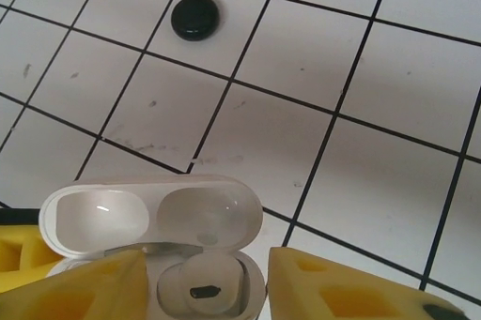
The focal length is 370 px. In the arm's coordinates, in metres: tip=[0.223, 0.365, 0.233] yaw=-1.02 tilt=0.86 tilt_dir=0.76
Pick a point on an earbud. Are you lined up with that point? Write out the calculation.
Earbud: pixel (203, 286)
Where the gripper would land if lowered vertically: (209, 268)
Gap right in the picture ≈ -0.001 m
Gap up in the picture ≈ -0.004 m
Picture right, in the arm's axes = (cos(yaw), sin(yaw)) = (cos(-1.02), sin(-1.02)) = (0.523, -0.852)
Picture up, in the arm's axes = (-sin(yaw), cos(yaw)) = (0.852, 0.523)
Move = gap right × picture right + gap up × picture up = -0.001 × (0.523, -0.852) + (-0.004) × (0.852, 0.523) = (-0.004, -0.001) m
Target = tip + move = (0.223, 0.365) + (-0.004, -0.001) = (0.219, 0.364) m
Distance to move = √((-0.004)² + (-0.001)²) = 0.004 m
Lined up (within 0.02 m)? 0.004 < 0.02, so yes
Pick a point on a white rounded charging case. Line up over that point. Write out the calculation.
White rounded charging case: pixel (182, 217)
Where the gripper would land if lowered vertically: (209, 268)
Gap right in the picture ≈ -0.008 m
Gap up in the picture ≈ 0.014 m
Picture right, in the arm's axes = (cos(yaw), sin(yaw)) = (cos(-1.02), sin(-1.02)) = (0.523, -0.852)
Picture up, in the arm's axes = (-sin(yaw), cos(yaw)) = (0.852, 0.523)
Move = gap right × picture right + gap up × picture up = -0.008 × (0.523, -0.852) + 0.014 × (0.852, 0.523) = (0.008, 0.014) m
Target = tip + move = (0.223, 0.365) + (0.008, 0.014) = (0.231, 0.379) m
Distance to move = √(0.008² + 0.014²) = 0.016 m
Already lined up (within 0.02 m)? 0.016 < 0.02, so yes
